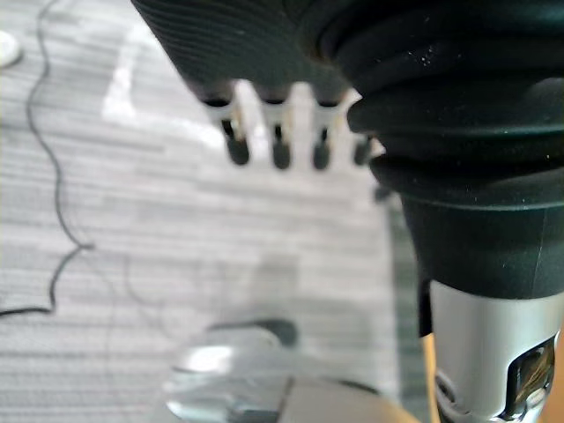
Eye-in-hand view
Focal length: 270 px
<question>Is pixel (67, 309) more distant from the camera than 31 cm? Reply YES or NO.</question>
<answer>YES</answer>
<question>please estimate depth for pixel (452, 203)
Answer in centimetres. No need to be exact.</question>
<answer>6</answer>
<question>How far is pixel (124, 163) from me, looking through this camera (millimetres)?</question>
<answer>602</answer>
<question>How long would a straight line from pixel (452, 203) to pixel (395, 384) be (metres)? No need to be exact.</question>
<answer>0.68</answer>
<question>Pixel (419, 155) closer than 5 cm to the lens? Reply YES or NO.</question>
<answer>NO</answer>
